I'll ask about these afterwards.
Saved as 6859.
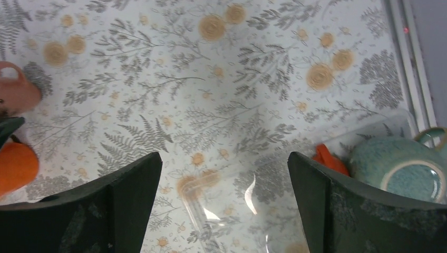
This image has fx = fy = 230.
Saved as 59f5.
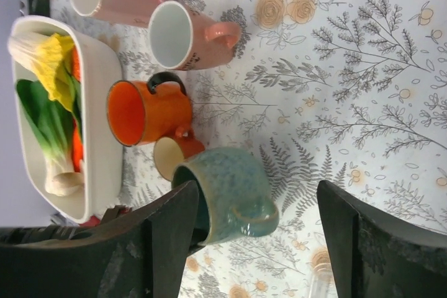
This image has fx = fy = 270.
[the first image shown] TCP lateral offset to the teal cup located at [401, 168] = right: 21.6 centimeters
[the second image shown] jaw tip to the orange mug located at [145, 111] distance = 23.8 centimeters
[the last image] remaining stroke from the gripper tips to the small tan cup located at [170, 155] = 14.9 centimeters
